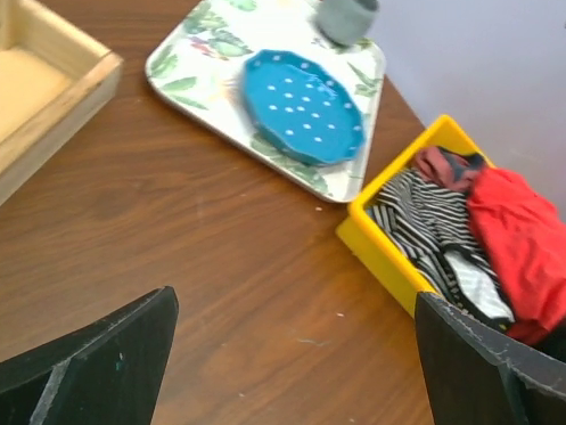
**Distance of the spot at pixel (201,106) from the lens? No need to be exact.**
22 inches from the camera.

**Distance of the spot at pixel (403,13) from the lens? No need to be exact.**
34 inches from the camera.

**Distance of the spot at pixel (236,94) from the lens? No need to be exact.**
23 inches from the camera.

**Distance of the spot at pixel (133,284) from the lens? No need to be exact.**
16 inches from the camera.

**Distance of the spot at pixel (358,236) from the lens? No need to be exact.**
21 inches from the camera.

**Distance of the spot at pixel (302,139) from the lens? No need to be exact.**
23 inches from the camera.

